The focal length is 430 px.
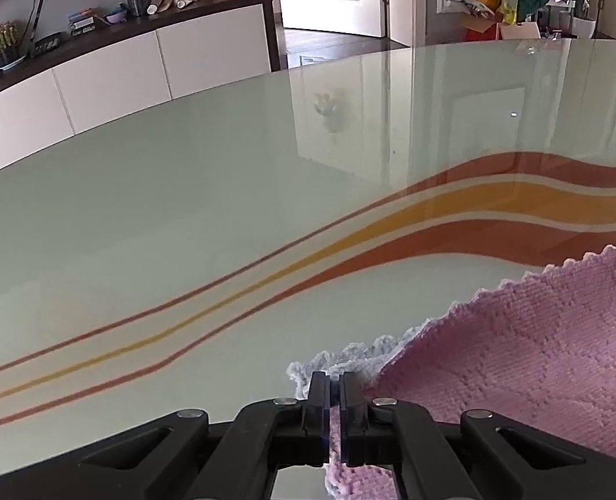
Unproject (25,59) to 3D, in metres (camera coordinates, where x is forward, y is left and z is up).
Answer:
(1.283, 1.079, 0.743)

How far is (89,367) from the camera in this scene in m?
0.208

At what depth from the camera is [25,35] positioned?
1294 millimetres

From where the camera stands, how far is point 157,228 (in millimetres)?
292

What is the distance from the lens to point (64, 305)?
245mm

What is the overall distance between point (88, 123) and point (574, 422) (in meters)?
1.593

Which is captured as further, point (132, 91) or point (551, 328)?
point (132, 91)

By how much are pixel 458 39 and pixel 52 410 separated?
2447 millimetres

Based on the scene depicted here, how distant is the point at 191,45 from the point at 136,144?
1149 mm

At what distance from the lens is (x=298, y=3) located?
96.77 inches

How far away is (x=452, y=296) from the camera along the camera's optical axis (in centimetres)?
21.9

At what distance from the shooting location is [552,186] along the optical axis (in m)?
0.287

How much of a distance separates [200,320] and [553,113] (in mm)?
395

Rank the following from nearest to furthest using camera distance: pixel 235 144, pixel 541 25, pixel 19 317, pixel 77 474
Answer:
pixel 77 474
pixel 19 317
pixel 235 144
pixel 541 25

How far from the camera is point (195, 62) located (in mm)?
1396

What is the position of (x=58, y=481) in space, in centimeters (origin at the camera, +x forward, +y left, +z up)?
(6.1, 4.6, -4.1)

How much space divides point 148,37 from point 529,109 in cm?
129.9

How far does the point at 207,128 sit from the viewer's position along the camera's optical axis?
0.403 metres

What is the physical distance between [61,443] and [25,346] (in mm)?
80

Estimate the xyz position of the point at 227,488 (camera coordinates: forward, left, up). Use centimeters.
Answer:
(6.3, 1.4, -3.9)

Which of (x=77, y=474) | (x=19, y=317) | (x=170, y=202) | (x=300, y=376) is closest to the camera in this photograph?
(x=77, y=474)

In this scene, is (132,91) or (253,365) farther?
(132,91)
